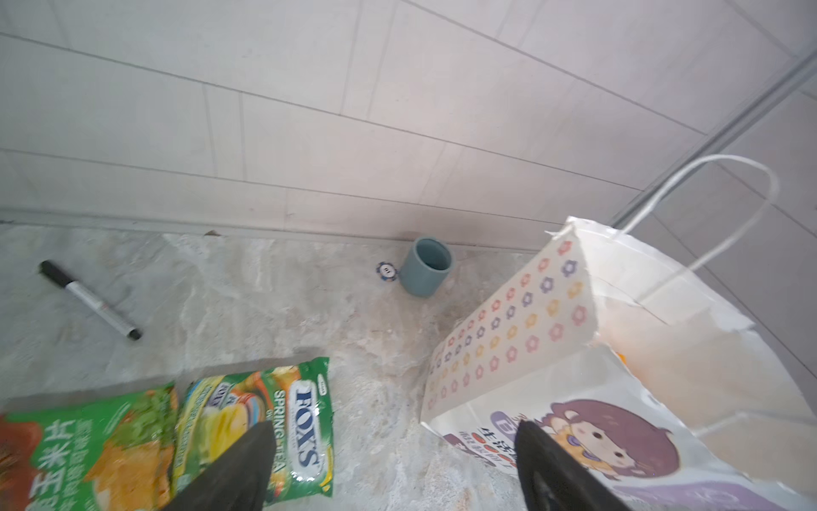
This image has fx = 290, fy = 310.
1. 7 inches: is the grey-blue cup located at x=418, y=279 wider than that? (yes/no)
No.
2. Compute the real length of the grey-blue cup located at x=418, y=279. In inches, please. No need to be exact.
Approximately 4 inches.
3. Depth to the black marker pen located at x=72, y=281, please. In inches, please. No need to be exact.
Approximately 13 inches.
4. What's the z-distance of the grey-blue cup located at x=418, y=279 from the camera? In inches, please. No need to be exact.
Approximately 19 inches.
